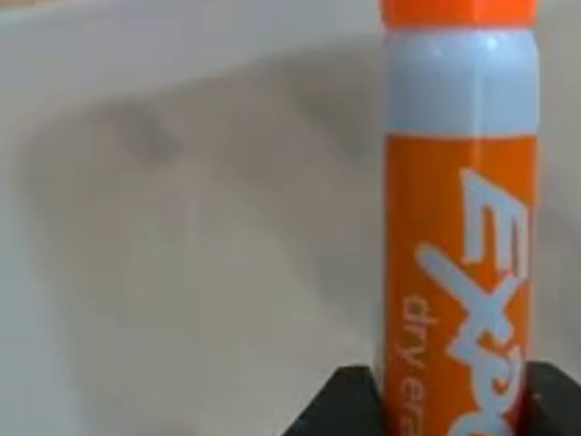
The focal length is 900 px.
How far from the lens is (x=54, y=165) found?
215 mm

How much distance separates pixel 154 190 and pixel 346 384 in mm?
124

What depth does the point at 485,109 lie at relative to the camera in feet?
0.278

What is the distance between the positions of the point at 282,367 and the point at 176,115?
0.211ft

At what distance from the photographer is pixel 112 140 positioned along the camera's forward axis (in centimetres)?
21.5

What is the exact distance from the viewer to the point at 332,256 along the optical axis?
217 mm

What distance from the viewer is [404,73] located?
0.287ft

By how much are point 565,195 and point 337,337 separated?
66 mm

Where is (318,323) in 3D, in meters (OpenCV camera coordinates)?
(0.007, 0.025, 0.217)

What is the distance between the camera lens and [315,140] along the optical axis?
216 millimetres

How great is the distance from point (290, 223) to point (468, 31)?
13.4 centimetres

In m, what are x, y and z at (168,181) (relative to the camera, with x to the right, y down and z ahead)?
(-0.028, -0.008, 0.216)

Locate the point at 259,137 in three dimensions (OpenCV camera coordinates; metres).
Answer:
(-0.007, -0.019, 0.216)

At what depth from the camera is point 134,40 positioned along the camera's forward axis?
21.5 centimetres

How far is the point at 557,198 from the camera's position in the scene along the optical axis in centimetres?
21.8

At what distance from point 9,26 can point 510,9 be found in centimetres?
15.5

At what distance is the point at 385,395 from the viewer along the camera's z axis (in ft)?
0.304
